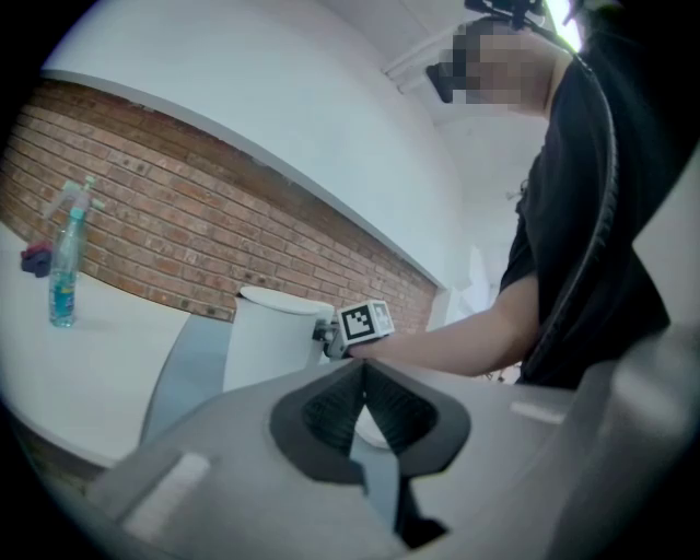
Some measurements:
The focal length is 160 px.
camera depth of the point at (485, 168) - 1.63 metres.
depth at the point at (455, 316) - 1.94 metres.
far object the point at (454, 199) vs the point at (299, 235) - The point at (454, 199).
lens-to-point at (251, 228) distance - 0.60 metres.
